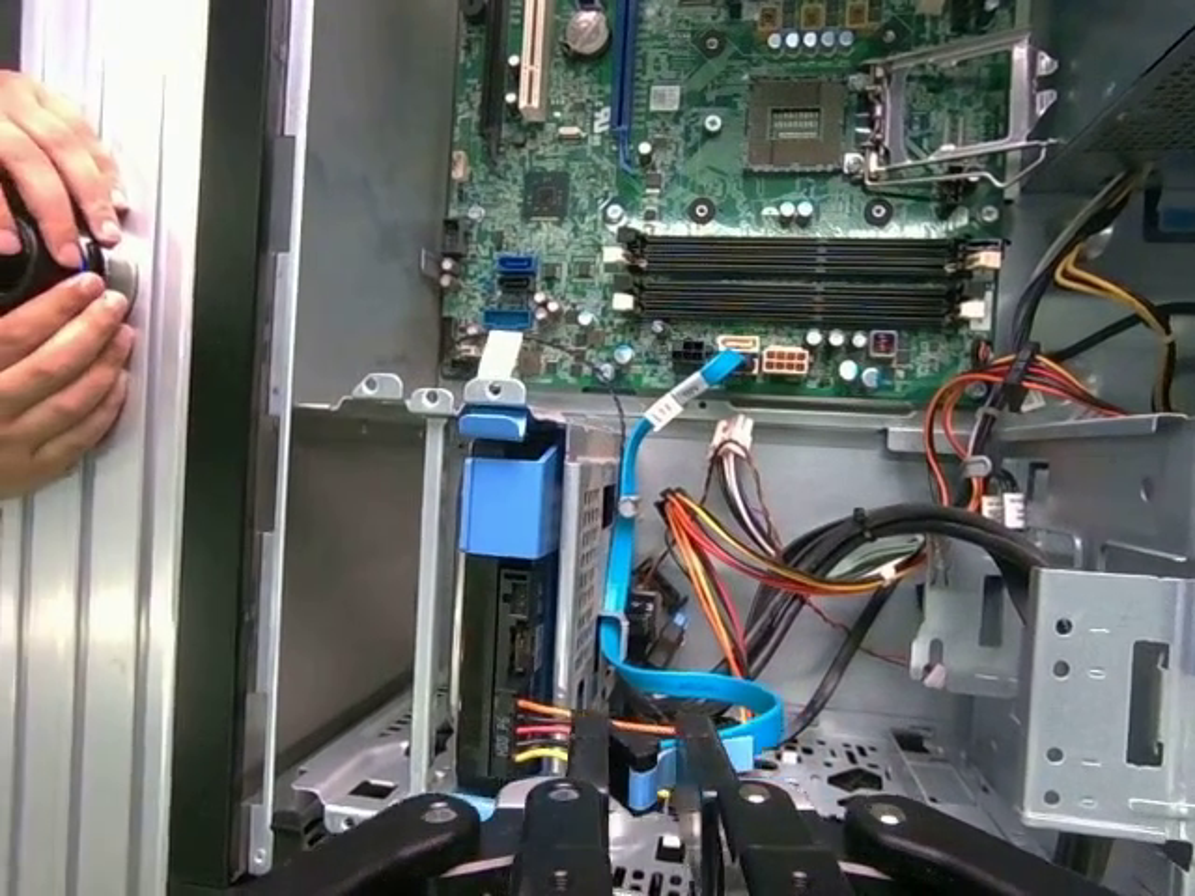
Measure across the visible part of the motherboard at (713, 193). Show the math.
Real size ~ 24.7 cm
Endpoints: (450, 183), (1002, 204)
Size in the image = sqrt((1002 - 450)**2 + (204 - 183)**2) = 552 px
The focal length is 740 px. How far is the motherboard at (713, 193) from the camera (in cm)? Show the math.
Distance = focal length * real size / size in the image = 740 * 24.7 / 552 = 33.1 cm
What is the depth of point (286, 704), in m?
0.238
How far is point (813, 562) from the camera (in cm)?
28.4
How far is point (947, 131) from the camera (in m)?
0.313
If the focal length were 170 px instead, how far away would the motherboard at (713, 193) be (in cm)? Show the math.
Distance = focal length * real size / size in the image = 170 * 24.7 / 552 = 7.6 cm
